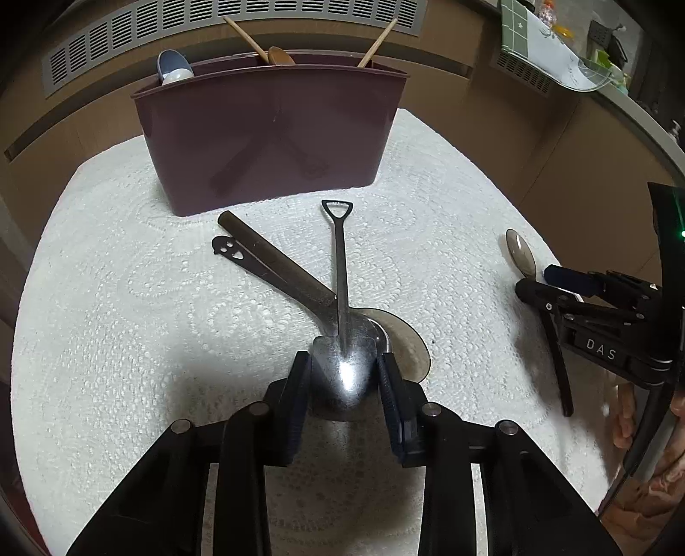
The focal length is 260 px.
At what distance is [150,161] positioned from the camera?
8.35 inches

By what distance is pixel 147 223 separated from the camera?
16.3 centimetres

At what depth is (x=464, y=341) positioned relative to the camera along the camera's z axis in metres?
0.147

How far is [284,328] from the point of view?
0.137 m

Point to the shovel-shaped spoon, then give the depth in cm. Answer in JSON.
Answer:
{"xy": [341, 342], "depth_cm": 12.6}

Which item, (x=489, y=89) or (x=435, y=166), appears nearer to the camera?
(x=435, y=166)

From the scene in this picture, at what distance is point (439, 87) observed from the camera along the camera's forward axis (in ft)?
1.198

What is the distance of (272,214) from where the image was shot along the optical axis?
0.600 feet

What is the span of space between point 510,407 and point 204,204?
0.824 ft

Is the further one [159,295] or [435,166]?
[435,166]

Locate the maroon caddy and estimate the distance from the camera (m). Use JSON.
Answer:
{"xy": [269, 137], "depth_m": 0.147}

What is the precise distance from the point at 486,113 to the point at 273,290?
62.3 cm

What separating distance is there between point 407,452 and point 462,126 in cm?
62.1

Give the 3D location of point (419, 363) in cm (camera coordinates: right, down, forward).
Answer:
(4.2, 4.1, 13.6)

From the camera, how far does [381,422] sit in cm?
11.7

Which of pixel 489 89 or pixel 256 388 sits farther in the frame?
pixel 489 89

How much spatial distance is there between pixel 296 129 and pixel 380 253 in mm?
102

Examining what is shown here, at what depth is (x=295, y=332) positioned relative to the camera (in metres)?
0.137

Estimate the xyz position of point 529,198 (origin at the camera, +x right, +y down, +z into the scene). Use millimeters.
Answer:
(624, -302, 681)
